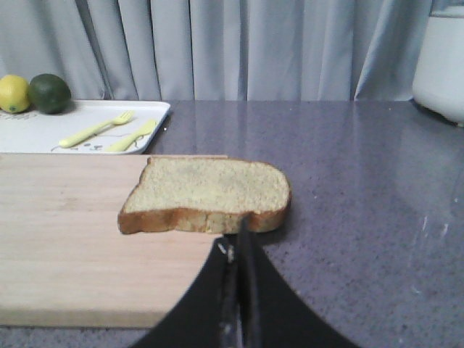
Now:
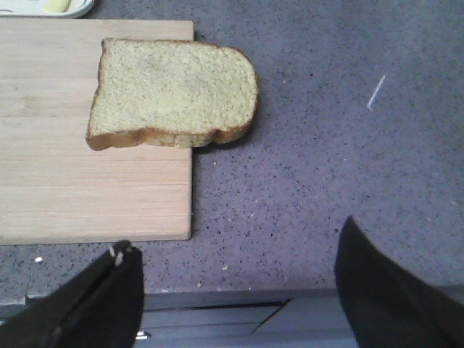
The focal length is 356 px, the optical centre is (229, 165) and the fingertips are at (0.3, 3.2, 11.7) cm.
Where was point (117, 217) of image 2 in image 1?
[134, 290]
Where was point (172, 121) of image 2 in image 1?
[205, 204]
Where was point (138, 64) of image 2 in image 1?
[177, 170]
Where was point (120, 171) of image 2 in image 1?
[146, 250]
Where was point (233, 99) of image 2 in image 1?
[266, 192]
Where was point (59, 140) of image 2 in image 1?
[90, 226]
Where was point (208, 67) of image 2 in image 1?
[241, 173]
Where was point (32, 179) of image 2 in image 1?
[53, 255]
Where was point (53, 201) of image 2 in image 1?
[68, 274]
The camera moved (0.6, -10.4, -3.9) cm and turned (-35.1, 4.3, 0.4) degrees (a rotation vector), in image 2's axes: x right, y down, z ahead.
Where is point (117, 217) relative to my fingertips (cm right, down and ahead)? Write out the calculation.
Same point in image 1: (134, 290)
Lens distortion: small
Corrected for the turn = (134, 290) rotated by (35.1, -4.3, -0.4) degrees = (106, 66)
Parallax in y = 66 - 217 = -151 px
Pixels from centre = 66 - 165 = -99 px
Depth = (focal length × move down - pixels from centre × move ahead) / parallax = (356 × (-10.4) - (-99) × (-3.9)) / (-151) = (-3702.4 - 386.1) / (-151) = -4088.5 / (-151) = 27.1 cm
Right of the camera = (x - centre x) × depth / focal length = (117 - 229) × 27.1 / 356 = -8.5 cm
Down from the camera = (y - centre y) × depth / focal length = (217 - 165) × 27.1 / 356 = 4.0 cm
Offset = (right, down, depth) - fingertips = (-8.5, 4.0, 27.1) - (0.3, 3.2, 11.7) = (-8.8, 0.8, 15.4) cm
If I closed now, would that point be between the fingertips? no
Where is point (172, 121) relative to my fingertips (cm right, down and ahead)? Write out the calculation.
Same point in image 1: (205, 204)
Lens distortion: small
Corrected for the turn = (205, 204) rotated by (35.1, -4.3, -0.4) degrees = (171, -32)
Parallax in y = -32 - 121 = -153 px
Pixels from centre = -32 - 165 = -197 px
Depth = (focal length × move down - pixels from centre × move ahead) / parallax = (356 × (-10.4) - (-197) × (-3.9)) / (-153) = (-3702.4 - 768.3) / (-153) = -4470.7 / (-153) = 29.2 cm
Right of the camera = (x - centre x) × depth / focal length = (172 - 229) × 29.2 / 356 = -4.7 cm
Down from the camera = (y - centre y) × depth / focal length = (121 - 165) × 29.2 / 356 = -3.6 cm
Offset = (right, down, depth) - fingertips = (-4.7, -3.6, 29.2) - (0.3, 3.2, 11.7) = (-5.0, -6.8, 17.5) cm
If I closed now, would that point be between the fingertips? no
